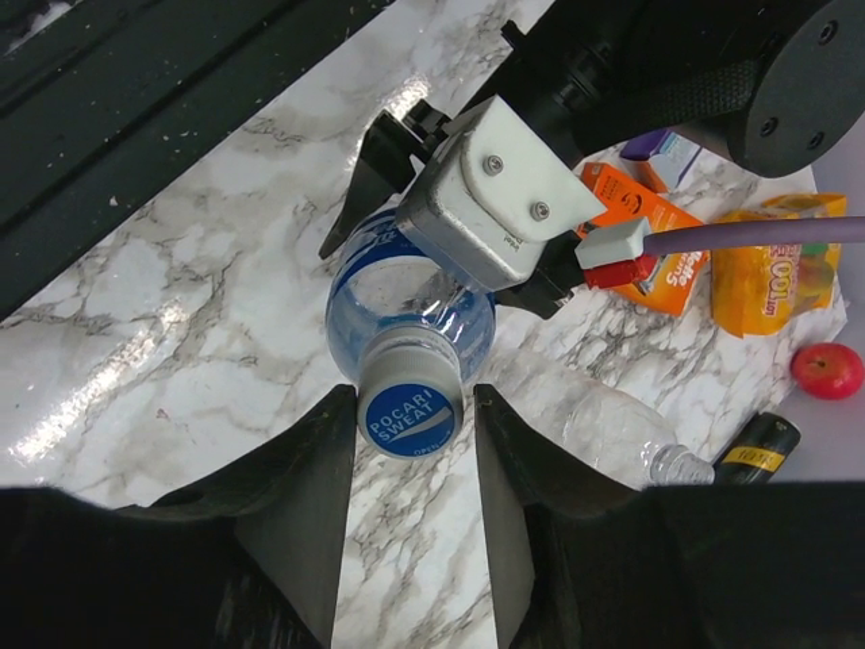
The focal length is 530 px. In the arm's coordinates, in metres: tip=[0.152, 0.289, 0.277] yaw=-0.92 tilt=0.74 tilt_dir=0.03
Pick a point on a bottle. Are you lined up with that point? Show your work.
Bottle: pixel (410, 331)
Spot straight below the gripper: (414, 397)
Offset right in the image ≈ 0.005 m
Offset up in the image ≈ 0.015 m
Image right, in the arm's axes = (cos(yaw), sin(yaw)) = (cos(-0.92), sin(-0.92)) = (0.606, -0.796)
Image up, in the arm's axes = (-sin(yaw), cos(yaw)) = (0.796, 0.606)
Move = offset right * image right + offset up * image up = 0.005 * (0.606, -0.796) + 0.015 * (0.796, 0.606) = (0.015, 0.005) m
Target = tip + move = (0.152, 0.289) + (0.015, 0.005) = (0.167, 0.294) m
Distance to move = sqrt(0.015^2 + 0.005^2) = 0.016 m
Lined up (within 0.02 m)? 0.016 < 0.02, so yes
